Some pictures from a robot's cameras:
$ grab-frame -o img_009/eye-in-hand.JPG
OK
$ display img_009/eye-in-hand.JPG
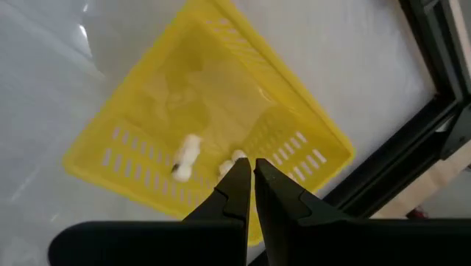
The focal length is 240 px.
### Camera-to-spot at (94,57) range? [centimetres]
around 15.2 centimetres

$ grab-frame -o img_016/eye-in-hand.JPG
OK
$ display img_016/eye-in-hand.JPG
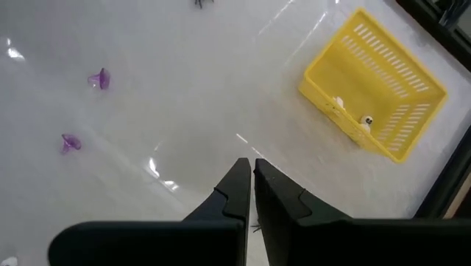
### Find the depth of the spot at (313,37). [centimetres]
around 32.4 centimetres

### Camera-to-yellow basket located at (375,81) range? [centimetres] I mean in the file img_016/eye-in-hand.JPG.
around 32.9 centimetres

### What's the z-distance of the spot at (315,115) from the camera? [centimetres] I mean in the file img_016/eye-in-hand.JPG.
around 31.7 centimetres

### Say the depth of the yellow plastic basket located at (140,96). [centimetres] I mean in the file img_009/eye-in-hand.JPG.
around 16.9 centimetres

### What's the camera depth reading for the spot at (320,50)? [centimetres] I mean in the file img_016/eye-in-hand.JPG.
around 32.4 centimetres

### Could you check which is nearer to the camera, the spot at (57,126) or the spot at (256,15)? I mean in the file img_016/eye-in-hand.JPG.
the spot at (57,126)

